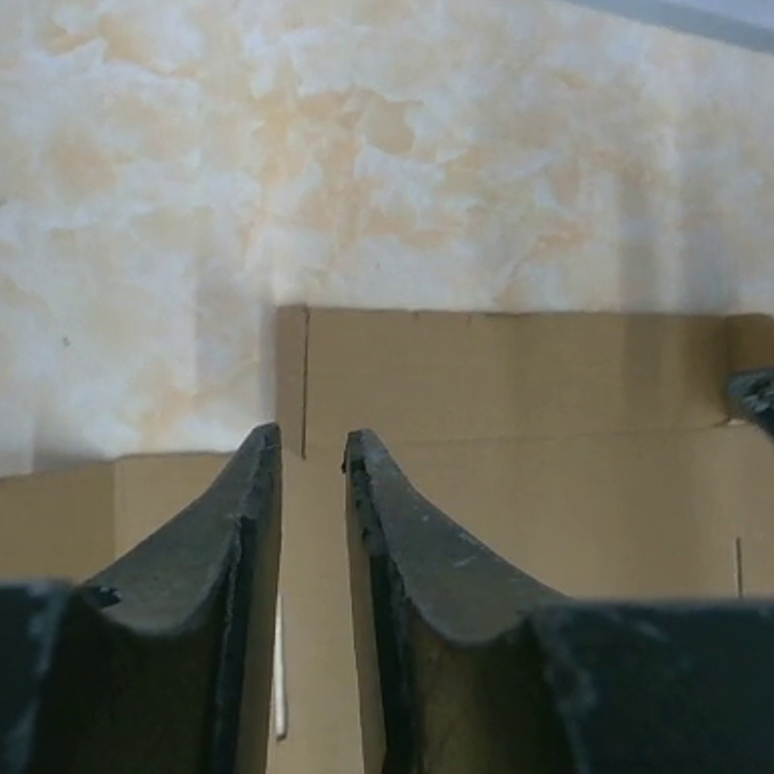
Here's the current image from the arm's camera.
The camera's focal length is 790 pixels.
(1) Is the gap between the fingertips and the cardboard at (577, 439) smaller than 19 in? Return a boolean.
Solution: true
